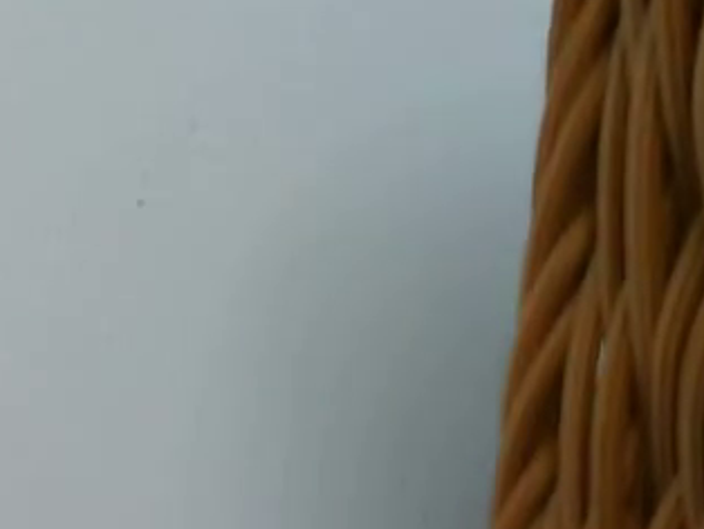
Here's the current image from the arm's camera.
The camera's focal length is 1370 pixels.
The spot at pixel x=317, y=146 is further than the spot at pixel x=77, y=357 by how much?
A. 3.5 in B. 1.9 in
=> B
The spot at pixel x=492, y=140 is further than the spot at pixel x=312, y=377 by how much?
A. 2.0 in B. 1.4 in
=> A
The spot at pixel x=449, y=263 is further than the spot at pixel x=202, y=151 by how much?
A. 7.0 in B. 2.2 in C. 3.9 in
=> B
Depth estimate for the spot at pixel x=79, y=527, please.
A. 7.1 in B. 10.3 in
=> B
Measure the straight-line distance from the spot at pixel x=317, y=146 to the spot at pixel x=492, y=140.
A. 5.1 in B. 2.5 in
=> B
